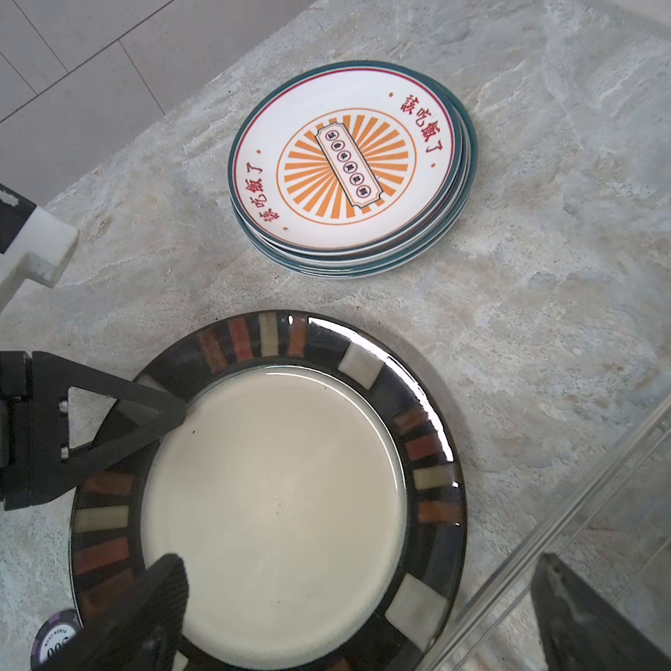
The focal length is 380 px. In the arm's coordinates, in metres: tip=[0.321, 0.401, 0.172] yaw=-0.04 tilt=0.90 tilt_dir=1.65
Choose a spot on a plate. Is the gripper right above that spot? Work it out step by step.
Plate: pixel (299, 492)
Going straight down, the gripper lands at: (381, 557)
Error right in the image ≈ -0.051 m
Error up in the image ≈ 0.036 m
Image right, in the arm's axes = (cos(yaw), sin(yaw)) = (cos(-0.04), sin(-0.04)) = (0.999, -0.040)
Image up, in the arm's axes = (-sin(yaw), cos(yaw)) = (0.040, 0.999)
Move = error right × image right + error up × image up = -0.051 × (0.999, -0.040) + 0.036 × (0.040, 0.999) = (-0.050, 0.038) m
Target = tip + move = (0.321, 0.401) + (-0.050, 0.038) = (0.271, 0.439) m
Length of the move = √((-0.050)² + 0.038²) = 0.063 m
Lined up (within 0.02 m)? 0.063 ≥ 0.02, so no
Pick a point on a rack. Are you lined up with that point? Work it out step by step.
Rack: pixel (646, 527)
Going straight down, the gripper lands at: (381, 557)
Error right in the image ≈ 0.153 m
Error up in the image ≈ 0.013 m
Image right, in the arm's axes = (cos(yaw), sin(yaw)) = (cos(-0.04), sin(-0.04)) = (0.999, -0.040)
Image up, in the arm's axes = (-sin(yaw), cos(yaw)) = (0.040, 0.999)
Move = error right × image right + error up × image up = 0.153 × (0.999, -0.040) + 0.013 × (0.040, 0.999) = (0.153, 0.007) m
Target = tip + move = (0.321, 0.401) + (0.153, 0.007) = (0.474, 0.408) m
Length of the move = √(0.153² + 0.007²) = 0.153 m
Lined up (within 0.02 m)? 0.153 ≥ 0.02, so no
